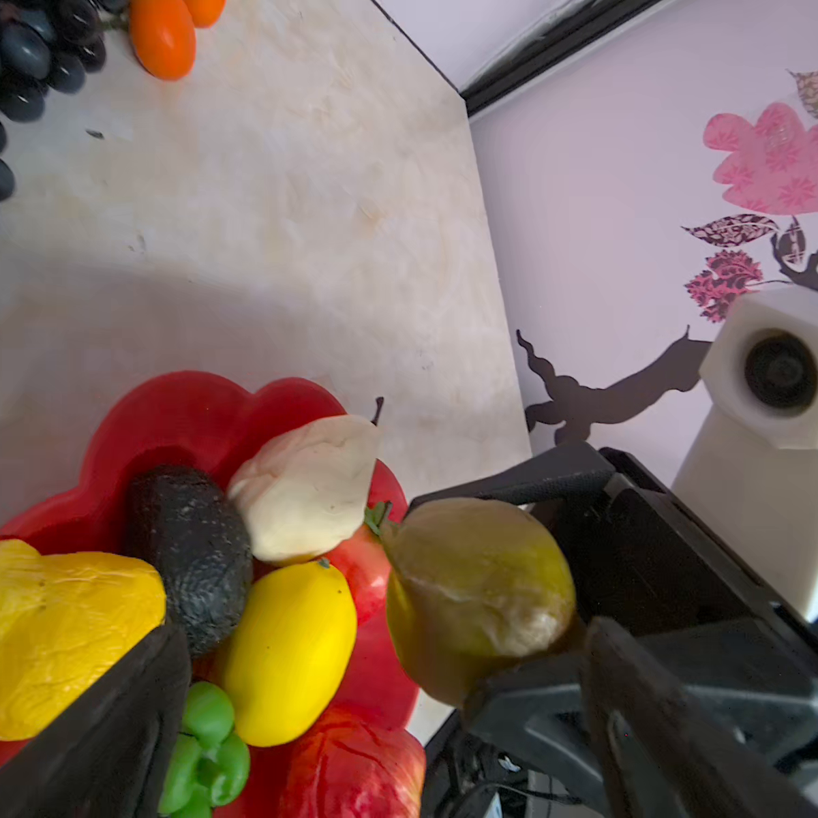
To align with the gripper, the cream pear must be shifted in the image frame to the right.
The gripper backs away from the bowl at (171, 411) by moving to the right.
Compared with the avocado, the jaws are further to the right in the image.
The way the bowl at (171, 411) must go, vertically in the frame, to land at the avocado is down.
